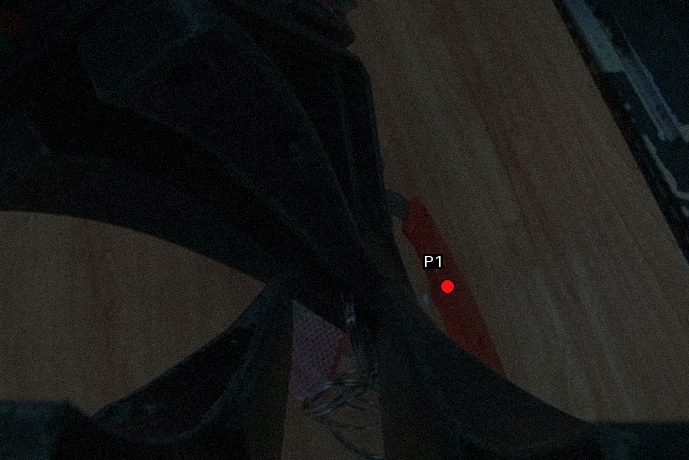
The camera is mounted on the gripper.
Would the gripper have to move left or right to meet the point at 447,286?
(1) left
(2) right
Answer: 2
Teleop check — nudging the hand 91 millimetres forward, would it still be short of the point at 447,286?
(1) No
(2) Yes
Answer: 1
